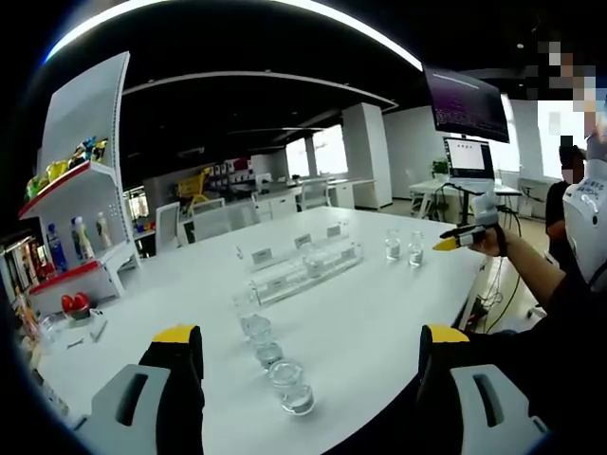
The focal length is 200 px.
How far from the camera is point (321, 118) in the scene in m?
5.024

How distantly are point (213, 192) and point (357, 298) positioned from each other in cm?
566.9

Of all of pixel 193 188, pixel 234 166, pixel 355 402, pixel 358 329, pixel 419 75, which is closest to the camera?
pixel 355 402

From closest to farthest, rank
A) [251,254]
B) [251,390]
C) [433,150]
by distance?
[251,390], [251,254], [433,150]

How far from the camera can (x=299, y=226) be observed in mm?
1106

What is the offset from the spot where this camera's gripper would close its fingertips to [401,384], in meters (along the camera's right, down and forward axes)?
(0.131, 0.163, 0.075)

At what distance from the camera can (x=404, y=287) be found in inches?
16.79

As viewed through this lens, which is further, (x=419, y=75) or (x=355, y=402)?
(x=419, y=75)

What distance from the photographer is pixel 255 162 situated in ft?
18.325

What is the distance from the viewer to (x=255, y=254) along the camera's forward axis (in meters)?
0.481

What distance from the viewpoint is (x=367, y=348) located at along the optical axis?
28.4cm

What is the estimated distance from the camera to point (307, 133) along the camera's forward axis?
554.0cm

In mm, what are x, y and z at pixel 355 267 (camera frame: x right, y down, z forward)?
(130, 103, 562)

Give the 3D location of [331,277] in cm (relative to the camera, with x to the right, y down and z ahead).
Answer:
(5.8, 12.2, 53.0)

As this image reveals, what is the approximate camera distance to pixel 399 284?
0.441m

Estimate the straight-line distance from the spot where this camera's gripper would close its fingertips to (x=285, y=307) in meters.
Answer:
0.331

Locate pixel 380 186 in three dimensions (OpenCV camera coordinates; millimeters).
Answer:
(1679, -1075, 4490)

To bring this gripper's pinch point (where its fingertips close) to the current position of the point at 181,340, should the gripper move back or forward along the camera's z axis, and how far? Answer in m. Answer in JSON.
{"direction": "back", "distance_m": 0.050}

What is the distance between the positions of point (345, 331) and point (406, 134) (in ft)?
18.228

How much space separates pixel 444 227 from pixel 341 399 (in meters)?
0.817

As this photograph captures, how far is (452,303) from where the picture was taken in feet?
1.068

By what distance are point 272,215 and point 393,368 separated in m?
2.618

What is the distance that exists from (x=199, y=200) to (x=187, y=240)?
565 mm

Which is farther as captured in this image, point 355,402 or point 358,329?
point 358,329

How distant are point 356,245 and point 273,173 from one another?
5669mm

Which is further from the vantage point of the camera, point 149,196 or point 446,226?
point 149,196

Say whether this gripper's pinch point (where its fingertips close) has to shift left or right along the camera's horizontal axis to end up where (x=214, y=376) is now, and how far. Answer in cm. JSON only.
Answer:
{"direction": "left", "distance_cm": 15.6}
